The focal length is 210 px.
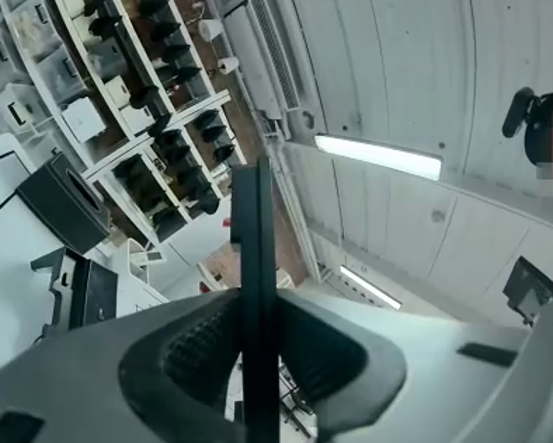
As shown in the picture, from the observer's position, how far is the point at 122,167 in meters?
1.566

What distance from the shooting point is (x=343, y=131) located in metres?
2.357

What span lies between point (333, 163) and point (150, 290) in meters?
2.808

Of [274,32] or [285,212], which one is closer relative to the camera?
[274,32]

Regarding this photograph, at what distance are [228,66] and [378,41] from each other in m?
1.466

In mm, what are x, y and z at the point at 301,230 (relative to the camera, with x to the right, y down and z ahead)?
(491, 188, 4284)

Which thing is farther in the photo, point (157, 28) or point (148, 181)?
point (148, 181)

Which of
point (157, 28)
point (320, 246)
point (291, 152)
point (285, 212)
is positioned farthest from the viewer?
point (320, 246)

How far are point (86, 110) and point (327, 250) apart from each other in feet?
15.668

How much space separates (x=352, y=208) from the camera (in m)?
3.240

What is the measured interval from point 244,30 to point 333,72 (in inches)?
45.56

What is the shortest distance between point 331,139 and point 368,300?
424.6 cm

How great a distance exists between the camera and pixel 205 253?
2.677 metres

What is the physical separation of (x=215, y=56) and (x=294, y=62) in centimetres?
106.9

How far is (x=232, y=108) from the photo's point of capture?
2678 mm

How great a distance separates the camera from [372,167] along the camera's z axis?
2.402 meters

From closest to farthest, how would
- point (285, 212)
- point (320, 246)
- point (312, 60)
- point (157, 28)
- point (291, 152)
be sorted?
point (157, 28), point (312, 60), point (291, 152), point (285, 212), point (320, 246)

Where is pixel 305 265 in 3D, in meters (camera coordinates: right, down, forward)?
(0.757, 1.170, 5.638)

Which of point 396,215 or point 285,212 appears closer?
point 396,215

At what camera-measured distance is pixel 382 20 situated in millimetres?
1161

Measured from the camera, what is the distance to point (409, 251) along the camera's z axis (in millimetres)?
2838

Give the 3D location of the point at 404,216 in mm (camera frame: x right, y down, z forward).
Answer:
(1612, -21, 2503)

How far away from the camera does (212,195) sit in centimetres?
231.0
